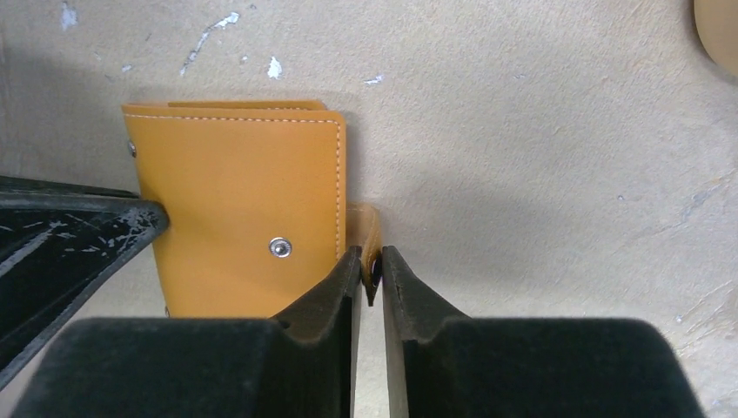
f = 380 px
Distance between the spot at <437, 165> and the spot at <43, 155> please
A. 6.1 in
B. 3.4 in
A.
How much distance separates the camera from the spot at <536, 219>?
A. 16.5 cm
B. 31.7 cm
A.
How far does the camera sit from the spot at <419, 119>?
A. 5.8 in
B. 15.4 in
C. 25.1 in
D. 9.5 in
A.
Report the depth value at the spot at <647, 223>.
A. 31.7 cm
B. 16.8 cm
B.
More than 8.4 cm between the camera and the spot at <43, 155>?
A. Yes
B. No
A.
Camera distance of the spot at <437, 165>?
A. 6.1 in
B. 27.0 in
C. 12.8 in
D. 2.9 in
A.
